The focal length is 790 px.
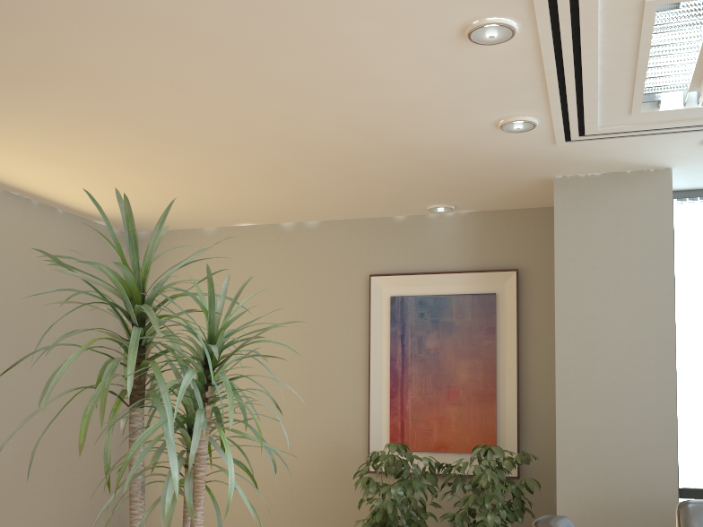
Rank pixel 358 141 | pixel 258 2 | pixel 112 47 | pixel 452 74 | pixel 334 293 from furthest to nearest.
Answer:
pixel 334 293, pixel 358 141, pixel 452 74, pixel 112 47, pixel 258 2

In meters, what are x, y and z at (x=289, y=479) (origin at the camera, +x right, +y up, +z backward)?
(-0.56, -1.95, -6.99)

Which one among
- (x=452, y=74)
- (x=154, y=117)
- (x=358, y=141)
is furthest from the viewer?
(x=358, y=141)

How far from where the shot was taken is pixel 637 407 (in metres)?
5.37

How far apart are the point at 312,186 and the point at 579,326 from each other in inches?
88.2

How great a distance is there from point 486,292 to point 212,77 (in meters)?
3.43

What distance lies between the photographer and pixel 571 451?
545 centimetres

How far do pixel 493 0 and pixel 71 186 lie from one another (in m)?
4.00

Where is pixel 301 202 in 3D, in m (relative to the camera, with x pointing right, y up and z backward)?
(-0.41, 0.50, -6.61)

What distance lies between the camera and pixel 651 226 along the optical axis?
18.2ft

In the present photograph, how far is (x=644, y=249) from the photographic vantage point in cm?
553

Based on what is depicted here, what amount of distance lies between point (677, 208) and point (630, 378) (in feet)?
5.19

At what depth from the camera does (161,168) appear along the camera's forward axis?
5665 millimetres

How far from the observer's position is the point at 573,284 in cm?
563

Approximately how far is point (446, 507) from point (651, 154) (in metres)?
3.25

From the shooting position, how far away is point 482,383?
6.58 m

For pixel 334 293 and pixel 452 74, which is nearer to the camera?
pixel 452 74

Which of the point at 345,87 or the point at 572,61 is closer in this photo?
the point at 572,61

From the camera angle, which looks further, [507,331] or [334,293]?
[334,293]

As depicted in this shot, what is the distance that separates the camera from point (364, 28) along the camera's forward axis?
355 centimetres

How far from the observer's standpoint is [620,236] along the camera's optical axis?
560 cm

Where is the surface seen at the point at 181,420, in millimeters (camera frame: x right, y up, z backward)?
(-532, -492, -2438)

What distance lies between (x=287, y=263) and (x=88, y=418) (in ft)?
17.4
